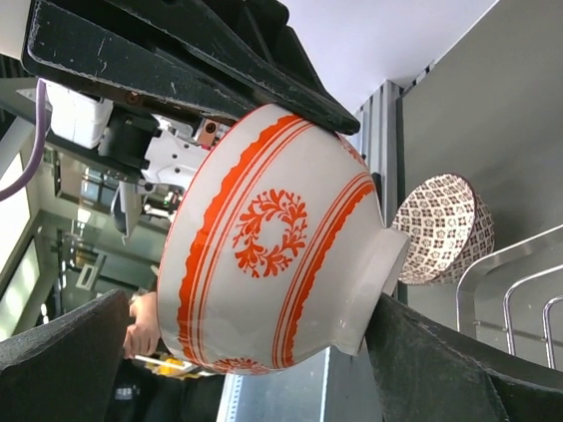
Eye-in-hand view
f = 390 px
### If the dish rack near 560,233 were pushed directly away from the centre of the photo, which way would it move in the image, right or left?
right

### Moving the dish rack near 560,233 which way, right or left, would make it less off-centre in the picture?
left

